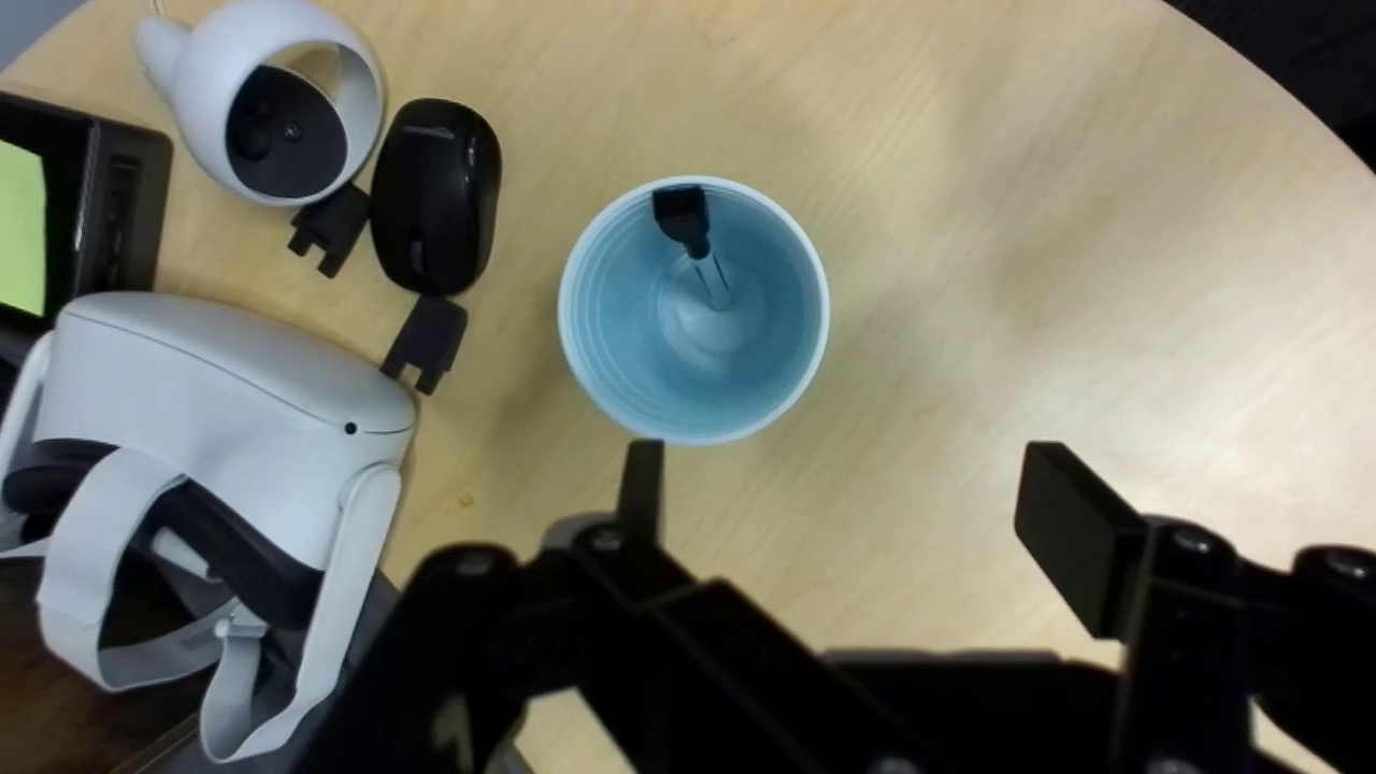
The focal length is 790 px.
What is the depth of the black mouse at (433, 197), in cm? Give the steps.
Real size ≈ 9.5 cm
Endpoints: (422, 294), (446, 101)
Size in the image = sqrt((446 - 422)^2 + (294 - 101)^2) = 194 px
Distance = focal length * real size / size in the image = 790 * 9.5 / 194 = 38.7 cm
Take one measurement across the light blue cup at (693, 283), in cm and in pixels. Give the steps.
Real size ≈ 9.5 cm
Endpoints: (693, 176), (693, 444)
Size in the image = 444 - 176 = 268 px
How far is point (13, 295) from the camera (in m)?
0.401
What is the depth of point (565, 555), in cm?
12.1
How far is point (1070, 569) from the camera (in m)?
0.141
